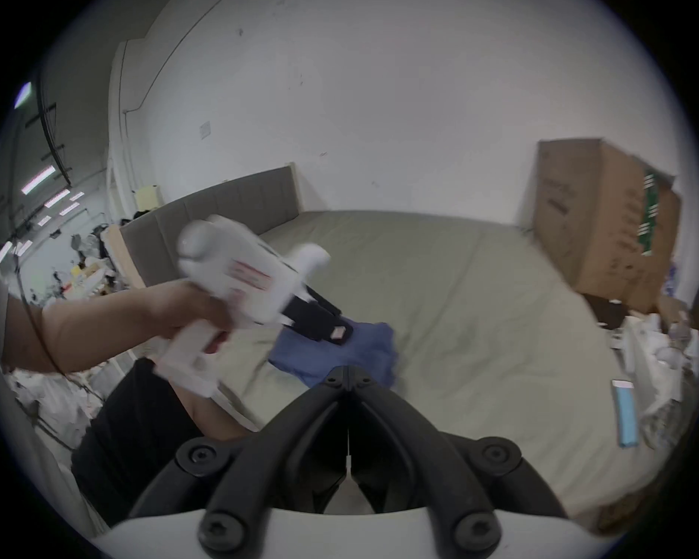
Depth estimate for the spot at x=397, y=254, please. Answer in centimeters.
73.1 centimeters
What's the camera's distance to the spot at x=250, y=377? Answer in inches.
14.4 inches
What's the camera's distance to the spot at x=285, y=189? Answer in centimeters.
131.6 centimeters
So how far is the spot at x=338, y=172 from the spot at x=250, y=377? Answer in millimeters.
1267 millimeters
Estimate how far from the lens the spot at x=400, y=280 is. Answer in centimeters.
59.0 centimeters
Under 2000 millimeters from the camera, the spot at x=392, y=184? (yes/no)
yes
